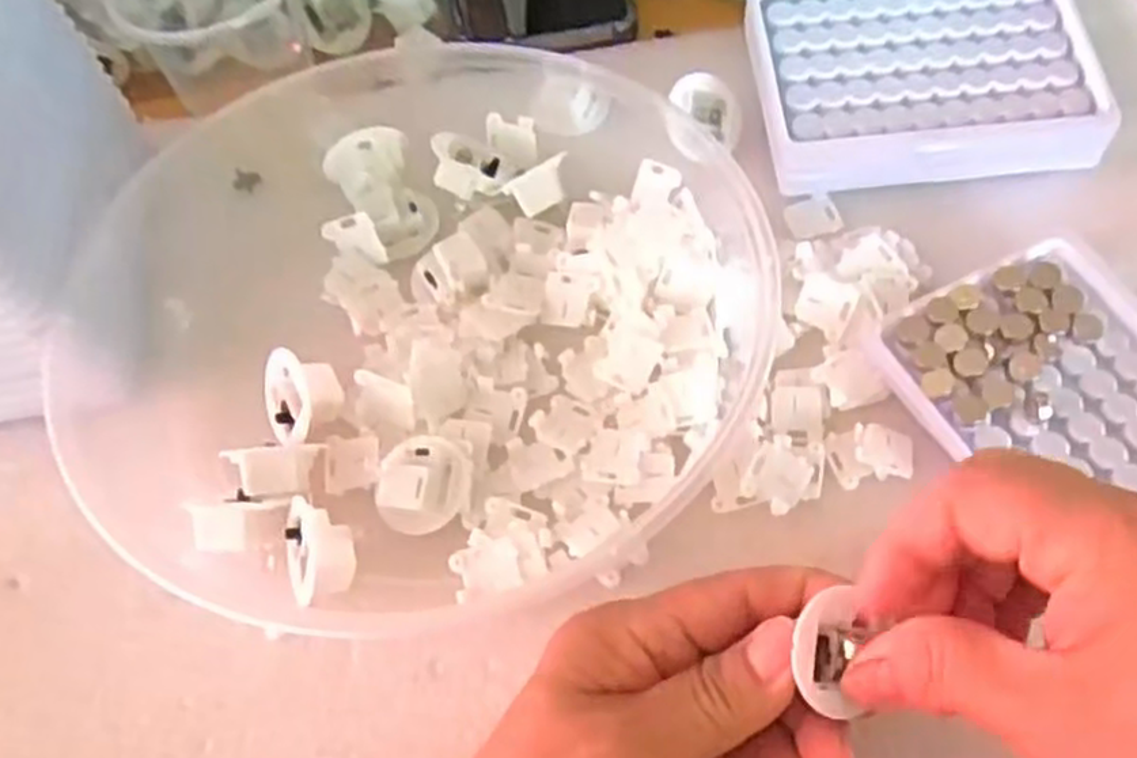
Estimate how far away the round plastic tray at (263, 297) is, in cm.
34.5
